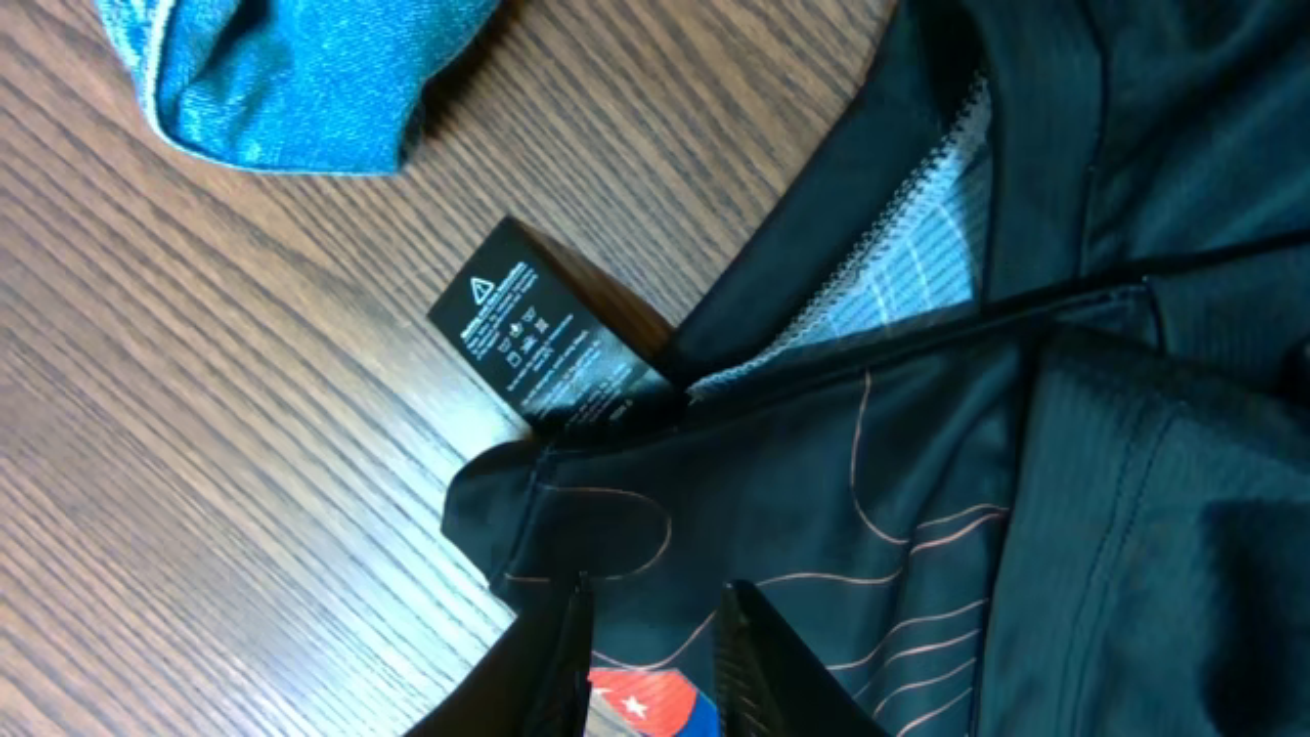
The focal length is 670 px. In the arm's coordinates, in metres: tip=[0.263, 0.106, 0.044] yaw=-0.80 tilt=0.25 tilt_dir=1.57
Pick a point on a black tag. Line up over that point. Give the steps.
Black tag: at (557, 365)
Where the gripper would land: (690, 480)
Gap right in the picture ≈ -0.029 m
Gap up in the picture ≈ 0.020 m
Picture right, in the arm's axes = (cos(yaw), sin(yaw)) = (cos(-0.80), sin(-0.80)) = (0.697, -0.717)
Picture up, in the arm's axes = (-sin(yaw), cos(yaw)) = (0.717, 0.697)
Move = gap right × picture right + gap up × picture up = -0.029 × (0.697, -0.717) + 0.020 × (0.717, 0.697) = (-0.006, 0.035) m
New position = tip + move = (0.263, 0.106) + (-0.006, 0.035) = (0.257, 0.141) m
Distance to move = √((-0.006)² + 0.035²) = 0.036 m
Lined up before the move (within 0.02 m)? 0.036 ≥ 0.02, so no
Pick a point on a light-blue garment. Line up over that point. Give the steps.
Light-blue garment: at (279, 80)
Where the gripper would land: (690, 480)
Gap right in the picture ≈ -0.073 m
Gap up in the picture ≈ 0.075 m
Picture right, in the arm's axes = (cos(yaw), sin(yaw)) = (cos(-0.80), sin(-0.80)) = (0.697, -0.717)
Picture up, in the arm's axes = (-sin(yaw), cos(yaw)) = (0.717, 0.697)
Move = gap right × picture right + gap up × picture up = -0.073 × (0.697, -0.717) + 0.075 × (0.717, 0.697) = (0.003, 0.105) m
New position = tip + move = (0.263, 0.106) + (0.003, 0.105) = (0.266, 0.211) m
Distance to move = √(0.003² + 0.105²) = 0.105 m
Lined up before the move (within 0.02 m)? 0.105 ≥ 0.02, so no
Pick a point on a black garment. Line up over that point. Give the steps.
Black garment: at (997, 490)
Where the gripper would land: (690, 480)
Gap right in the picture ≈ 0.060 m
Gap up in the picture ≈ 0.002 m
Picture right, in the arm's axes = (cos(yaw), sin(yaw)) = (cos(-0.80), sin(-0.80)) = (0.697, -0.717)
Picture up, in the arm's axes = (-sin(yaw), cos(yaw)) = (0.717, 0.697)
Move = gap right × picture right + gap up × picture up = 0.060 × (0.697, -0.717) + 0.002 × (0.717, 0.697) = (0.043, -0.042) m
New position = tip + move = (0.263, 0.106) + (0.043, -0.042) = (0.306, 0.064) m
Distance to move = √(0.043² + (-0.042)²) = 0.060 m
Lined up before the move (within 0.02 m)? 0.060 ≥ 0.02, so no
